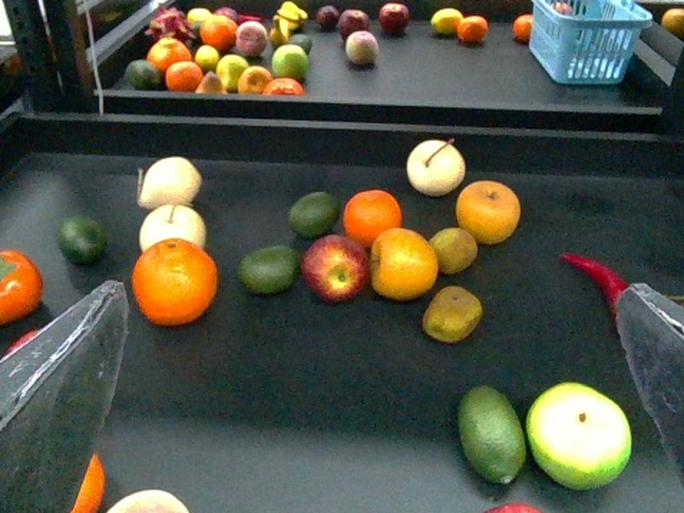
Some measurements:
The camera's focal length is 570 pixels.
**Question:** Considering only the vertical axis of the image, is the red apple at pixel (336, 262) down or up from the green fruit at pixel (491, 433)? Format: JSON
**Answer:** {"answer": "up"}

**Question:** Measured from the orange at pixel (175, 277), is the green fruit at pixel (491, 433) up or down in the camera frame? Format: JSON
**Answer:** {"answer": "down"}

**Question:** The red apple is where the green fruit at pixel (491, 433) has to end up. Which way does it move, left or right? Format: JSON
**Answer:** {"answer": "left"}

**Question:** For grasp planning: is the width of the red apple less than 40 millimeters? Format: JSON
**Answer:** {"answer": false}

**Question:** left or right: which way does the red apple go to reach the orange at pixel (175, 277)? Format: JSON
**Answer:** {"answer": "left"}

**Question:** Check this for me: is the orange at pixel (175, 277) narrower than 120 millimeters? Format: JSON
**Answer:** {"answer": true}

